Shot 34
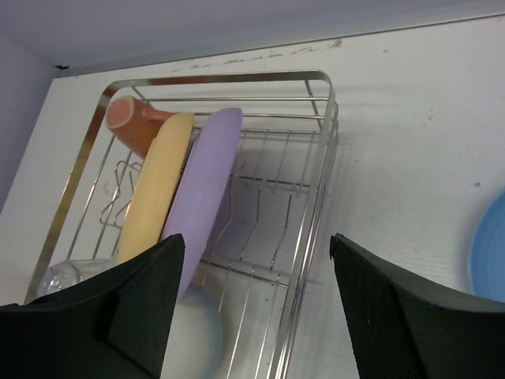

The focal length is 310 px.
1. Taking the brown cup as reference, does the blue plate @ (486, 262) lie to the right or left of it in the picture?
Right.
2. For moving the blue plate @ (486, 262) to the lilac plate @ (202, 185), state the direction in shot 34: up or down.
Up.
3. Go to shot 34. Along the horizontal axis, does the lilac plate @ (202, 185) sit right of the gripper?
No.
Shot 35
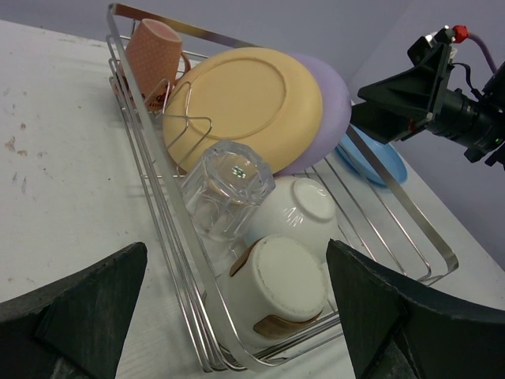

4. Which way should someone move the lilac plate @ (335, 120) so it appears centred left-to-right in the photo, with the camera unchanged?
Left.
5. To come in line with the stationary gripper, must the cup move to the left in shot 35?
No.
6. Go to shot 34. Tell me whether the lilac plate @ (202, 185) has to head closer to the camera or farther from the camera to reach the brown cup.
Farther.
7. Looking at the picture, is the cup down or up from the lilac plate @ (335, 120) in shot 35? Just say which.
Up.
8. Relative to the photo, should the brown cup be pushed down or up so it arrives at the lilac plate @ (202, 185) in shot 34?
Down.
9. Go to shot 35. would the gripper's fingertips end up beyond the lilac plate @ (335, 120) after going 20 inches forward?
Yes.
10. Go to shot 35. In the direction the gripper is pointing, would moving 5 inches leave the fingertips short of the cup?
Yes.
